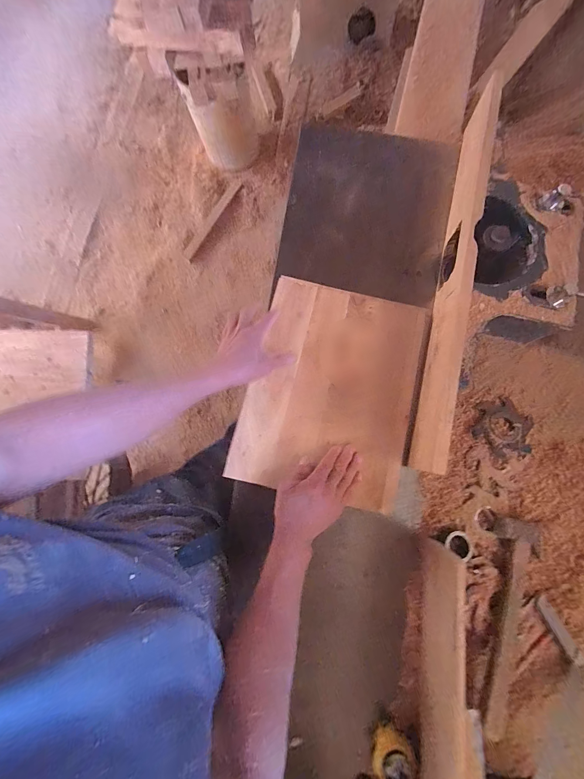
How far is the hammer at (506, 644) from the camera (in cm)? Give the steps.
Edges: (510, 517), (500, 740)
True size across the view ≈ 34.3 cm
Size in pixels = √((510 − 500)² + (740 − 517)²) = 223 px
Focal length ≈ 310 px
Depth = focal length × true size ÷ size in pixels = 310 × 34.3 ÷ 223 = 47.7 cm
